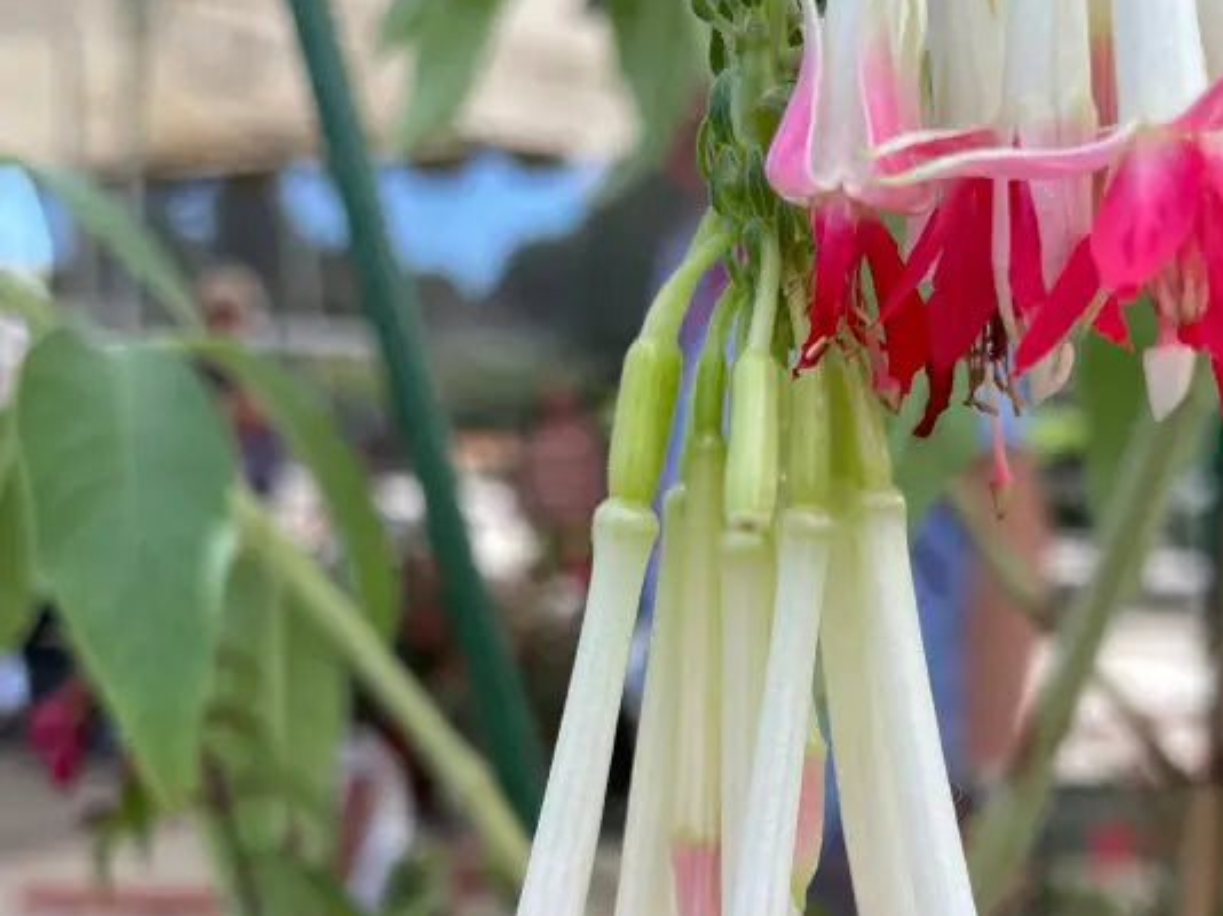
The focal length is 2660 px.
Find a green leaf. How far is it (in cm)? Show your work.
Pixel: (133, 532)
Opposite edges: (92, 344), (179, 798)
Span in pixels = sqrt((179 - 92)**2 + (798 - 344)**2) = 462 px
Physical span ~ 4.1 cm
Depth = focal length * physical span / span in pixels = 2660 * 4.1 / 462 = 23.6 cm
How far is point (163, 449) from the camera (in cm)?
24.1
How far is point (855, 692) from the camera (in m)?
0.187
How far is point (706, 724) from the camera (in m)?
0.189
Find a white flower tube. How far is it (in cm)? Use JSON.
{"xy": [562, 843], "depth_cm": 18.2}
